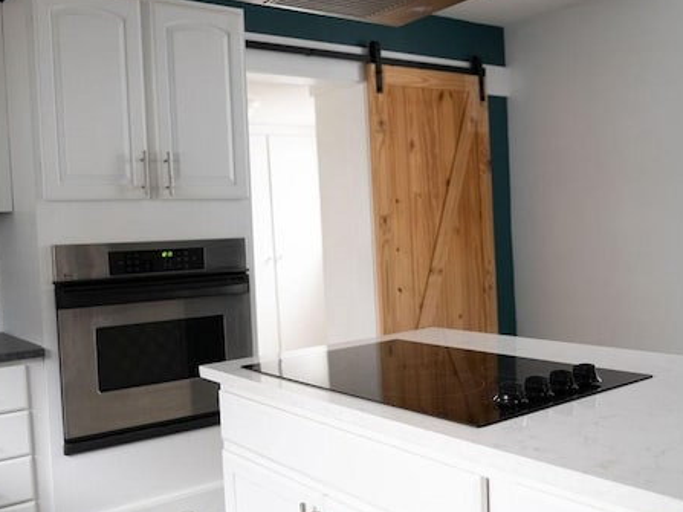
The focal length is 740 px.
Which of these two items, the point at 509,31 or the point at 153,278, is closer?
the point at 153,278

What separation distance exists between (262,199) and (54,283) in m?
3.82

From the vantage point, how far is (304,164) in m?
6.45

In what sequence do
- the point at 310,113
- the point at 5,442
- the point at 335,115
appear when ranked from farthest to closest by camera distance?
1. the point at 310,113
2. the point at 335,115
3. the point at 5,442

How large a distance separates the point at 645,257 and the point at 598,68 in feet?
3.39

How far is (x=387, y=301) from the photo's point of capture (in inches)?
153

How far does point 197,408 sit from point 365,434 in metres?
1.48

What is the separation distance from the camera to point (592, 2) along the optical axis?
4007mm

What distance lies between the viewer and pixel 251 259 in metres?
2.88

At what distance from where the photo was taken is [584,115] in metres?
4.10

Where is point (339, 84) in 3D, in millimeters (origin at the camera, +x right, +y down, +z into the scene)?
(-10, -892, 3858)

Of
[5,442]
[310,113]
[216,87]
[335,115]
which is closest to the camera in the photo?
[5,442]

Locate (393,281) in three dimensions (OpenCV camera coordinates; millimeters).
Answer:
(273, 138, 3916)

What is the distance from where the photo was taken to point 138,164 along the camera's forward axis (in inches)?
102

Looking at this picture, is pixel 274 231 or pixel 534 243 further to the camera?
pixel 274 231

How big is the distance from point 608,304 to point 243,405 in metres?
2.82

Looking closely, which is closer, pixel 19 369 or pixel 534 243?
pixel 19 369

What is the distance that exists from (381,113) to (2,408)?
7.76 ft

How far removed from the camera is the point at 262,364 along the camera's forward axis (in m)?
1.89

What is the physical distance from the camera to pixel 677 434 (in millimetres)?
1124

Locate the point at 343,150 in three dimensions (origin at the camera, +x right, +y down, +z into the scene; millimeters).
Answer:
(6, -567, 3972)

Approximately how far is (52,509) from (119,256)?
888 millimetres

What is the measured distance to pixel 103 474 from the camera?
8.18 ft
